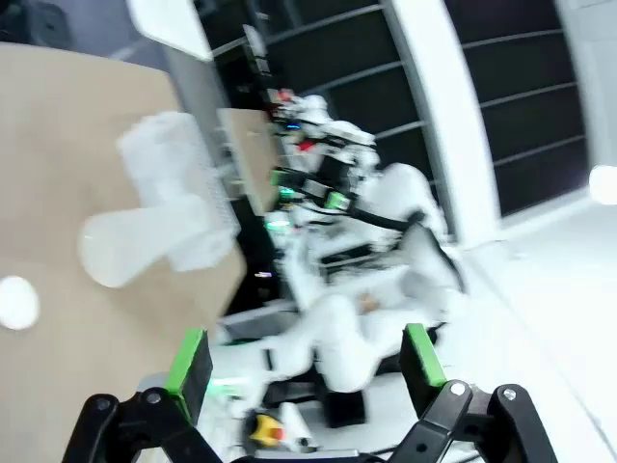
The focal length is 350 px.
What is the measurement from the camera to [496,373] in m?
2.545

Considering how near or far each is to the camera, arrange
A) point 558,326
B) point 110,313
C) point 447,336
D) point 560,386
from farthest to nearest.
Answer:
point 447,336 > point 558,326 > point 560,386 > point 110,313

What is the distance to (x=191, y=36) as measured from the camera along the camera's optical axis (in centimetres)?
109.2

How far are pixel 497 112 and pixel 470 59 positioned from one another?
2.665ft

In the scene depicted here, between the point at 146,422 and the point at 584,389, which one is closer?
the point at 146,422

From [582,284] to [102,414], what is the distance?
13.718 feet

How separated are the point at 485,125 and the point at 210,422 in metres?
4.725

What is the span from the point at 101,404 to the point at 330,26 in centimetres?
469.9

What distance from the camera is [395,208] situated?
71.2 centimetres

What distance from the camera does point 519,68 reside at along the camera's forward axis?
12.344 feet

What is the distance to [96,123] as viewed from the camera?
477 mm

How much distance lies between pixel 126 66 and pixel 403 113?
13.784ft

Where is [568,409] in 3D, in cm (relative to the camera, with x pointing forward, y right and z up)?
(185.2, 195.8, -128.5)

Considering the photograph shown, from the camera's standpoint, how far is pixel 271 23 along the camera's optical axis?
389.8cm

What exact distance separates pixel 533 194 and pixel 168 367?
5441 mm

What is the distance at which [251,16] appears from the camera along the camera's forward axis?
150.11 inches

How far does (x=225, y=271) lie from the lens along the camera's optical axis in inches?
32.62

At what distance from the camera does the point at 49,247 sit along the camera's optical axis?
0.331 metres

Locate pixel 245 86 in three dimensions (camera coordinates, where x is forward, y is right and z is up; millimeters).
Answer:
(4028, -763, 1881)

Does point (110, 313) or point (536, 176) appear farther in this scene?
point (536, 176)

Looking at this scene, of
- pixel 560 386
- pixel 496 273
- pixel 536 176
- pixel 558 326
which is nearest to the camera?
pixel 560 386

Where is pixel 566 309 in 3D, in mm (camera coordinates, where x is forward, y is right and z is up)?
(2766, 2600, -715)

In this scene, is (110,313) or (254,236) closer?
(110,313)
